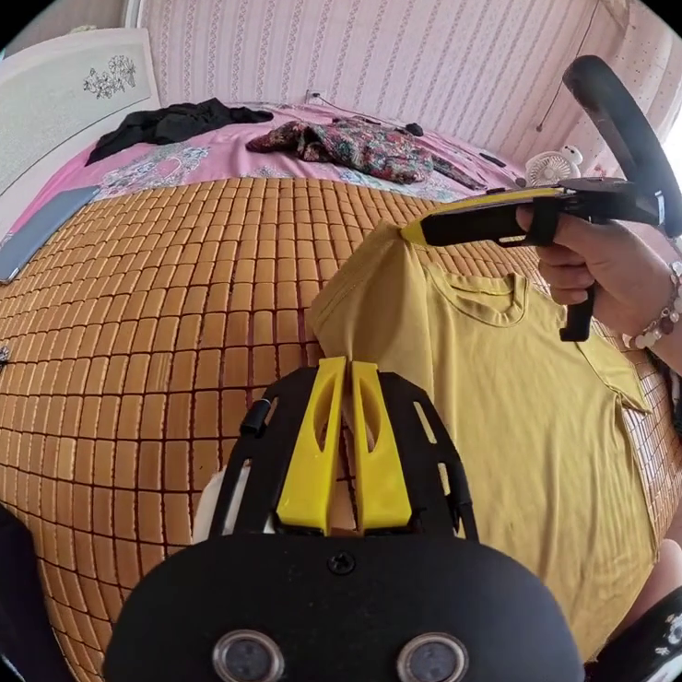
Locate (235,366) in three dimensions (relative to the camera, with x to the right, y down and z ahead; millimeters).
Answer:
(-95, 22, 221)

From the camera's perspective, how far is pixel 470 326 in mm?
307

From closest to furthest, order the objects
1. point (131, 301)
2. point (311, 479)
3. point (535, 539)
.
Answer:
point (311, 479)
point (535, 539)
point (131, 301)

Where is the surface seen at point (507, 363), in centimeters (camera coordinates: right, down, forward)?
(21.0, 2.6, 28.6)

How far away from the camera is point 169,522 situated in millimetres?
139

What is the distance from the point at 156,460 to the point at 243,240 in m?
0.278

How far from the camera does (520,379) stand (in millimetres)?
277

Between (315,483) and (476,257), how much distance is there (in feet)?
1.543

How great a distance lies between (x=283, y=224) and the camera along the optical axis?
353 mm

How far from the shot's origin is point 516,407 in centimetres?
25.1

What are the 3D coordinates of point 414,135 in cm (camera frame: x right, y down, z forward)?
(32.2, -95.3, 95.0)

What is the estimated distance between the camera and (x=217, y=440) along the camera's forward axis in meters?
0.183

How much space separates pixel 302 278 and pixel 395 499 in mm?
266

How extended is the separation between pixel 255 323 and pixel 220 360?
0.169 ft

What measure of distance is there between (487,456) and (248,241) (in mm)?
376

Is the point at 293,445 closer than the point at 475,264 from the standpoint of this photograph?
Yes

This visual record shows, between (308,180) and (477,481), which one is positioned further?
(308,180)

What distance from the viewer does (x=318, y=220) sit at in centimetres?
37.0

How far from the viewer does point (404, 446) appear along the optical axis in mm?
76

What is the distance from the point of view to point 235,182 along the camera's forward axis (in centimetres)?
40.9

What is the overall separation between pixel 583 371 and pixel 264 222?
570mm

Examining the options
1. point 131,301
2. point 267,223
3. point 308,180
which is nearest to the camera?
point 131,301
